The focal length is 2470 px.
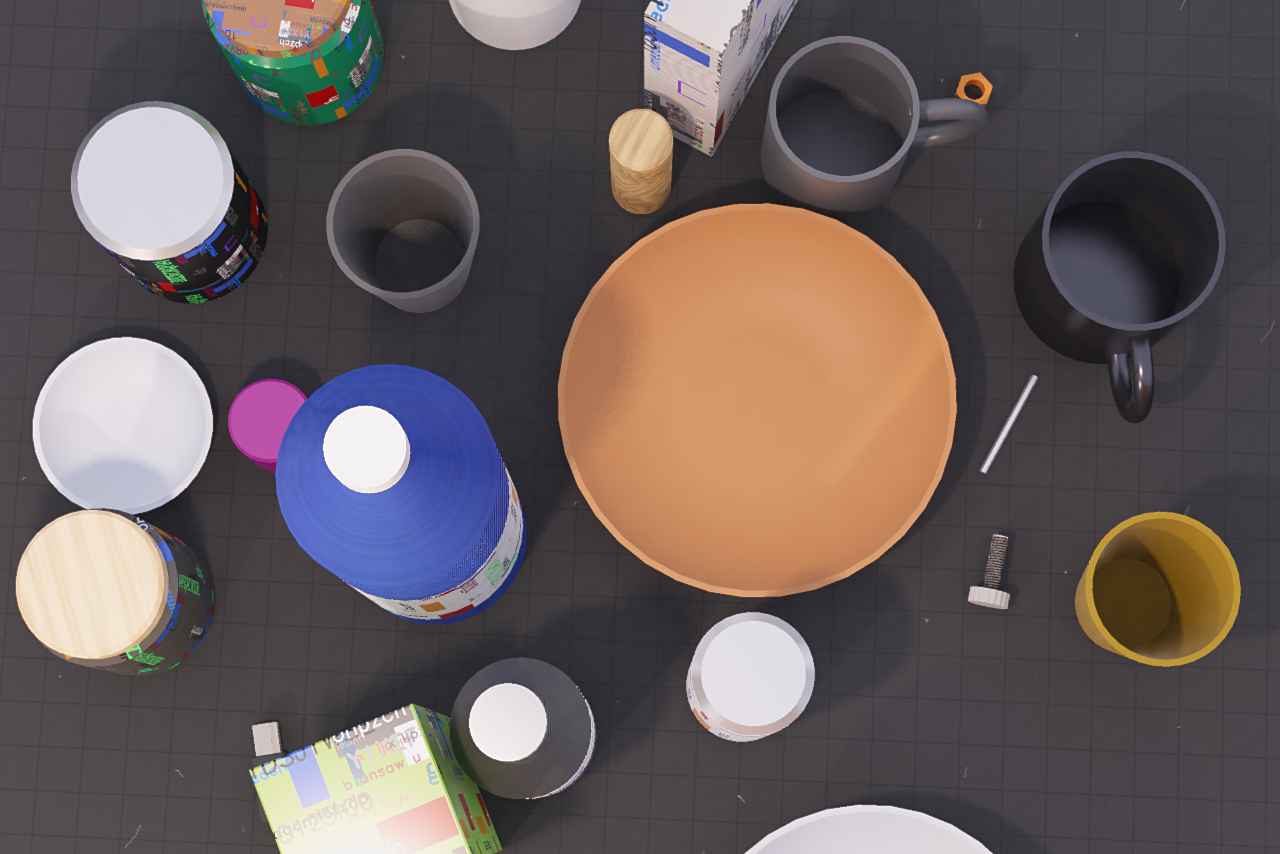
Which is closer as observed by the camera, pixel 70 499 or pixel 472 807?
pixel 472 807

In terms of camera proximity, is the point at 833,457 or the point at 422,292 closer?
the point at 422,292

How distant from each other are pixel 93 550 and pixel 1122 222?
1.710 feet

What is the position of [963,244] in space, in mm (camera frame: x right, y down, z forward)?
(160, -90, 1224)

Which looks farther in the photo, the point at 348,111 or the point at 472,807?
the point at 348,111

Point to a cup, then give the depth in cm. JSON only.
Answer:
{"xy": [405, 228], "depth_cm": 122.2}

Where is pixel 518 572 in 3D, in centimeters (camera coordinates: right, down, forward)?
(-5.9, 7.1, 120.1)

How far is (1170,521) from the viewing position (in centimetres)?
112.0

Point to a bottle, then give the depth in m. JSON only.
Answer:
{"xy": [522, 729], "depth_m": 0.960}

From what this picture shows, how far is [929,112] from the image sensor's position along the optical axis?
45.53 inches

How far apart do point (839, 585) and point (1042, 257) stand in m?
0.189

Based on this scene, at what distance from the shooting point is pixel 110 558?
108.3cm

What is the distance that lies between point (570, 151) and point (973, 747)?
35.3cm

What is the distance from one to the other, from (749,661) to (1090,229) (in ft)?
1.015

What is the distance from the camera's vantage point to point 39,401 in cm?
118.8

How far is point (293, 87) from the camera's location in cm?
116.1

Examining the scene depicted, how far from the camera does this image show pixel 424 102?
123.5cm

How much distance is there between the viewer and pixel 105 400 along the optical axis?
1209 millimetres

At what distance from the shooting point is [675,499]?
3.929 feet
